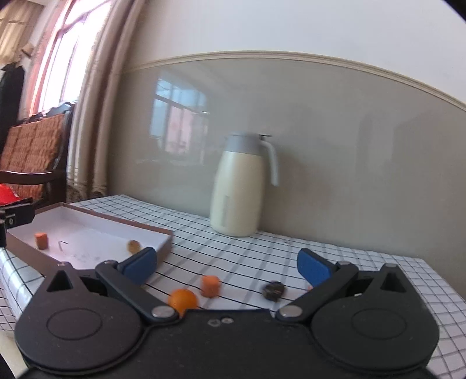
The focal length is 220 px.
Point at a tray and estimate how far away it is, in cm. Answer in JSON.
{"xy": [96, 217], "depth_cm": 42.9}
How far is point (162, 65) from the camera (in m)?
0.707
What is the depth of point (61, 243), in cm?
33.4
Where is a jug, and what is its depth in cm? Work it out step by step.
Location: (238, 187)
Opposite edges: (230, 236), (259, 134)
Size in the image = √((259 − 230)² + (236 − 134)²) = 106 px
True size ≈ 26.9 cm
Depth = focal length × true size ÷ size in the image = 220 × 26.9 ÷ 106 = 55.8 cm
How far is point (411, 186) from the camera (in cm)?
48.1
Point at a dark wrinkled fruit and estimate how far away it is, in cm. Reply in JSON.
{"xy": [273, 290], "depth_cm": 29.7}
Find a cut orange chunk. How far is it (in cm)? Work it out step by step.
Location: (210, 286)
Opposite edges: (200, 285), (221, 288)
Size in the image = √((221 − 200)² + (288 − 285)²) = 21 px
True size ≈ 3.1 cm
Depth = focal length × true size ÷ size in the image = 220 × 3.1 ÷ 21 = 32.5 cm
